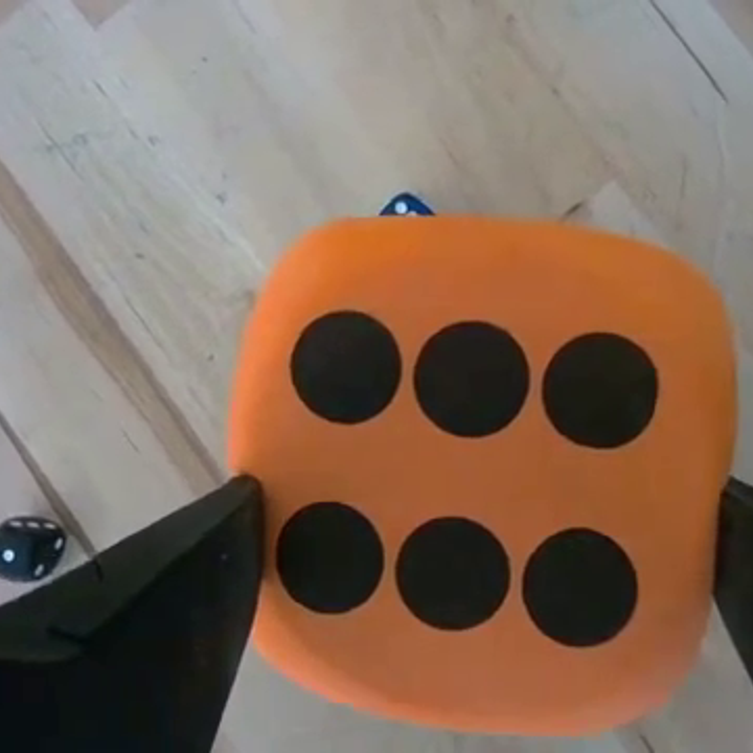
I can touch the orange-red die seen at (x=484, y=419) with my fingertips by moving 0.002 m to the left, 0.017 m up and 0.006 m back.
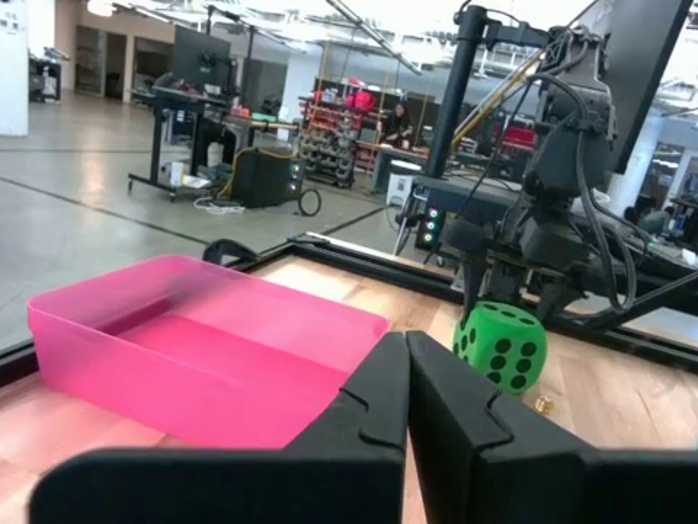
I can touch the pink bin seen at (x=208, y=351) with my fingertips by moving 0.163 m to the left, 0.181 m down and 0.309 m forward.
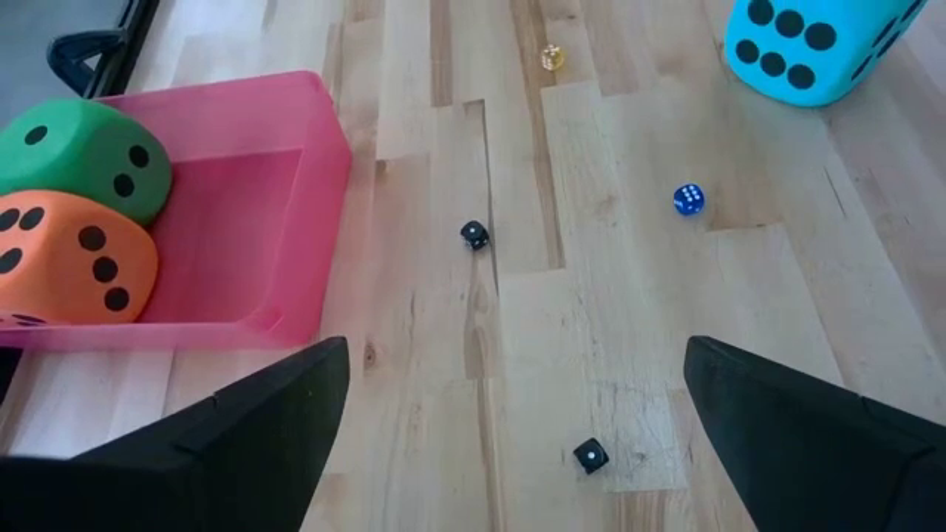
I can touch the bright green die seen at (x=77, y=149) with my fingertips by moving 0.282 m to the left, 0.023 m up and 0.233 m forward.
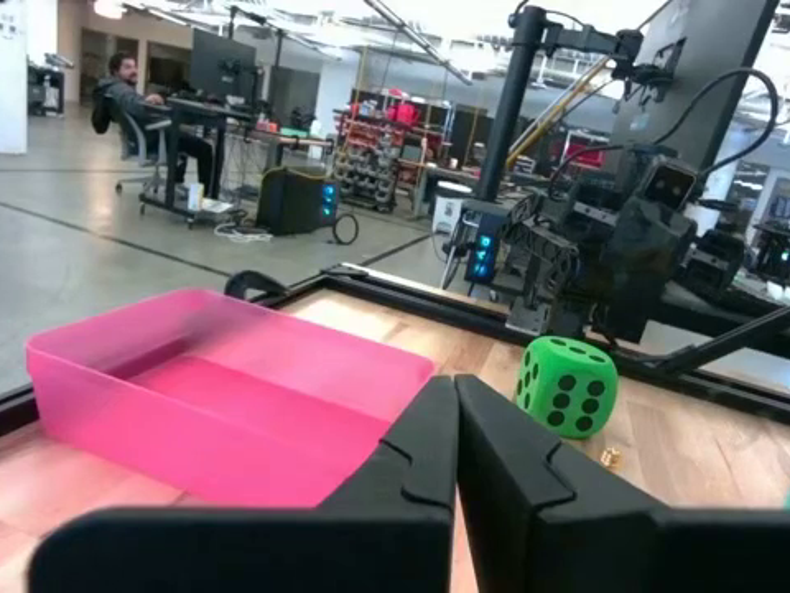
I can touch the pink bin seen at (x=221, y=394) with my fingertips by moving 0.173 m to the left, 0.179 m down and 0.312 m forward.
